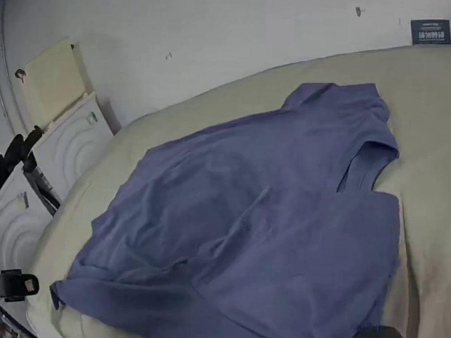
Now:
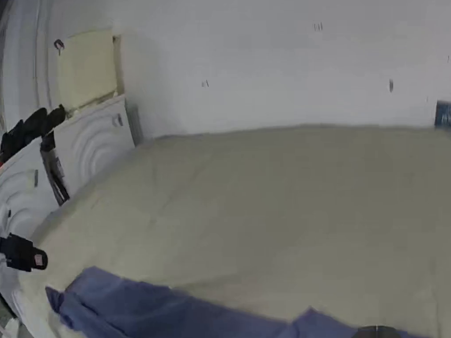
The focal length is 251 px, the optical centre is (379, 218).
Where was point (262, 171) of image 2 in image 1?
[226, 116]
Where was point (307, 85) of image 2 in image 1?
[270, 30]
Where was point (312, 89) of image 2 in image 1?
[276, 32]
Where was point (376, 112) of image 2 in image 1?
[346, 41]
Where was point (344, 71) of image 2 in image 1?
[306, 7]
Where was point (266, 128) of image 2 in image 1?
[236, 82]
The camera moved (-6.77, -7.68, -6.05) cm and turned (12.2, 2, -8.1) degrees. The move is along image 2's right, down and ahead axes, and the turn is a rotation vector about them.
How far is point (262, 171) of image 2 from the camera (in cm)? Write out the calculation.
Match in image 1: (226, 116)
Lens distortion: too large to triangulate
Estimated depth ≈ 67.9 cm
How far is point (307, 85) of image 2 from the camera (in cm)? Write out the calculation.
Match in image 1: (270, 30)
Lens distortion: too large to triangulate
Estimated depth ≈ 106.3 cm
